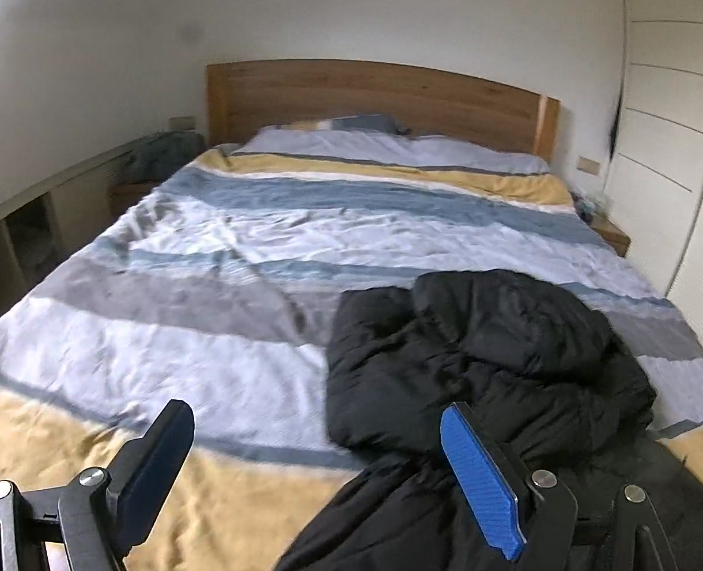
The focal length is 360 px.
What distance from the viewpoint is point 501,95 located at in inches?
60.34

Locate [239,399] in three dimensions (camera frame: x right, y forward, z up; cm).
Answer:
(-13.7, 40.8, -14.1)

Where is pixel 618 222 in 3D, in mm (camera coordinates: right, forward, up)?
(1599, 1658, 400)

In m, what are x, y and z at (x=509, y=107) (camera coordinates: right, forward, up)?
(0.837, 1.559, 0.930)

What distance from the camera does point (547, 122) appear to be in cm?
155.5

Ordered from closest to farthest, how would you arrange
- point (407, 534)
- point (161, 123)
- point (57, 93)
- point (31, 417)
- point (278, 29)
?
point (407, 534) < point (31, 417) < point (57, 93) < point (278, 29) < point (161, 123)

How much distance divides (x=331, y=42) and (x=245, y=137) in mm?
674

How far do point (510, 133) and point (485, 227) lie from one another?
3.234ft

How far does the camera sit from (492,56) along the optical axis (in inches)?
56.91

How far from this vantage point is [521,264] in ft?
2.696

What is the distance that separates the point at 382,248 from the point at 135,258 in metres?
0.560

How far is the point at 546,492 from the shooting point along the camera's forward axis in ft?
0.204

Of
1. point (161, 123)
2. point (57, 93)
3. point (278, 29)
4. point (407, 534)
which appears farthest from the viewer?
point (161, 123)

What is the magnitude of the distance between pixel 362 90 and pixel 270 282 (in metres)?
1.356

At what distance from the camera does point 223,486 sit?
30.6 cm

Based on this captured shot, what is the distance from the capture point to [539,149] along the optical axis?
163.8cm

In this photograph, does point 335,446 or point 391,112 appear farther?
point 391,112

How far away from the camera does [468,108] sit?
158.4cm

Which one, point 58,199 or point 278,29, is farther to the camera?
point 278,29

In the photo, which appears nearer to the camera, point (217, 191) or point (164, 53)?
point (217, 191)

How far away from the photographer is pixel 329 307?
0.600 meters

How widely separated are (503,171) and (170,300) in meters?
1.426

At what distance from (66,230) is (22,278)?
31.6 cm
